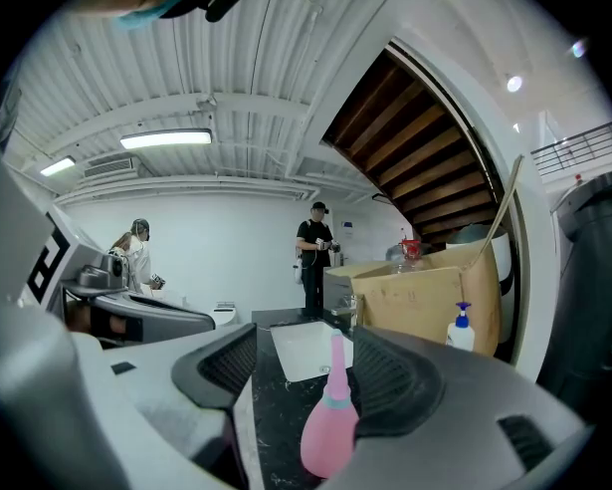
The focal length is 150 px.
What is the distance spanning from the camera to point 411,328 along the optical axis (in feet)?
1.248

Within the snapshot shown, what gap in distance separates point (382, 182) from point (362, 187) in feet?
3.035

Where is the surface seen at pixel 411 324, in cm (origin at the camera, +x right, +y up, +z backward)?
(33.0, -24.6, -38.2)

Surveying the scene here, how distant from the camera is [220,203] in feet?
7.473

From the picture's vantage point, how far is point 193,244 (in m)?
2.035

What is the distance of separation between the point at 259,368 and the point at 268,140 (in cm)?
227.3

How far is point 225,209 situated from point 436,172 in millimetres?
3014

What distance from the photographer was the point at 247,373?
6.7cm

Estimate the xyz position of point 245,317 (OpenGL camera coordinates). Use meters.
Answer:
(-0.950, -1.130, -2.124)

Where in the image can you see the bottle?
(328, 428)

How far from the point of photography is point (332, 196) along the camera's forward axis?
3.083 meters

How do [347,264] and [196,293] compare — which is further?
[347,264]

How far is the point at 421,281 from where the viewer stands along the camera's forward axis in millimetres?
351

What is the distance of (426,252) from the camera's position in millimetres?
1549

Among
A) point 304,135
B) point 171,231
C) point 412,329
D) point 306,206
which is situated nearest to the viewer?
point 412,329

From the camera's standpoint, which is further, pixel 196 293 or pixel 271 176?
pixel 271 176

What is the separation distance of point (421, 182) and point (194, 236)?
10.800 feet

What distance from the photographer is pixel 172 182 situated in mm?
1749
